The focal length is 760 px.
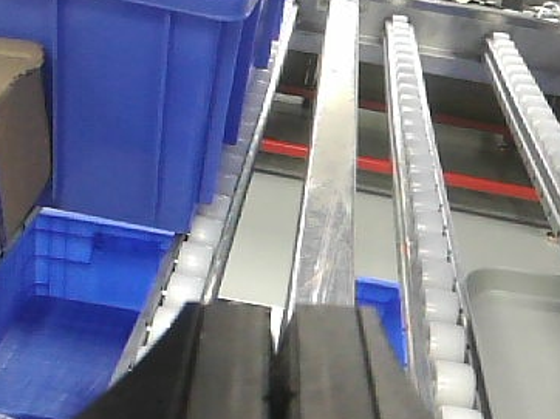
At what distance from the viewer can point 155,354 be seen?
0.100 m

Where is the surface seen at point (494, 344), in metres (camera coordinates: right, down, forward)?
(0.128, 0.080, 0.464)

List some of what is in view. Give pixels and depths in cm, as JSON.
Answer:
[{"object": "low blue bin", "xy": [50, 336], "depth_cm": 109.0}]

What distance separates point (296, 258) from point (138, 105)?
0.139 meters

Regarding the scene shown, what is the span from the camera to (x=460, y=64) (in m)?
1.149

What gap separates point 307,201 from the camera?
57.0cm

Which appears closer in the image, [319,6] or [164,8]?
[164,8]

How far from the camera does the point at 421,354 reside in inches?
18.24

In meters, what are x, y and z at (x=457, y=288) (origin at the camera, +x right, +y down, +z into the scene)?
(0.116, 0.052, 0.505)

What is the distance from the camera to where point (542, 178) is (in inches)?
29.46

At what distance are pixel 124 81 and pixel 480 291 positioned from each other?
26.6 centimetres

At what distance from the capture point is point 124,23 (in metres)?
0.435

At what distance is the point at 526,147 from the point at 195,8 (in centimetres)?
49.7

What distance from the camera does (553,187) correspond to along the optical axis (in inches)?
28.25

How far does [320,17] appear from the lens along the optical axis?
3.678 feet

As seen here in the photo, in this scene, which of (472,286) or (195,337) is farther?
(472,286)

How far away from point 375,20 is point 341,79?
0.333 meters

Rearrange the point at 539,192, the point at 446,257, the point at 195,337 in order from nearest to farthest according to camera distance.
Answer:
1. the point at 195,337
2. the point at 446,257
3. the point at 539,192
